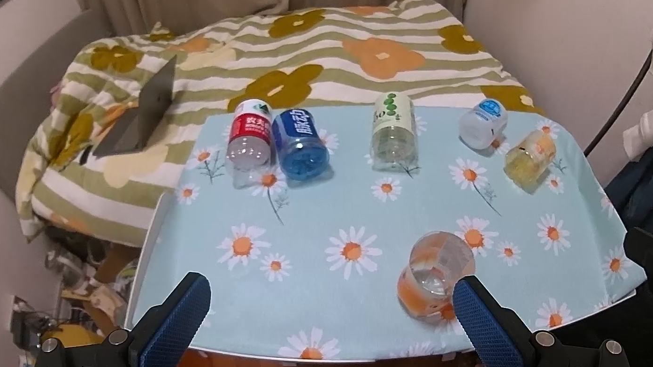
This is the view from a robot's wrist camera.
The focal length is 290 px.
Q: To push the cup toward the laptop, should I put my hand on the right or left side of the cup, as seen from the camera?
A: right
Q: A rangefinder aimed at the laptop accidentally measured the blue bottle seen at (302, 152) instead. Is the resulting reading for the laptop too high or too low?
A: too low
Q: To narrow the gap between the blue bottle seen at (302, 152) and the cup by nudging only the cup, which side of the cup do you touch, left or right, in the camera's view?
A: right
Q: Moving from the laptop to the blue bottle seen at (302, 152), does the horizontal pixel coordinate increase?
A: yes
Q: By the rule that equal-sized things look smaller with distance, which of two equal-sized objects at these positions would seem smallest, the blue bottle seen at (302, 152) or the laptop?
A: the laptop
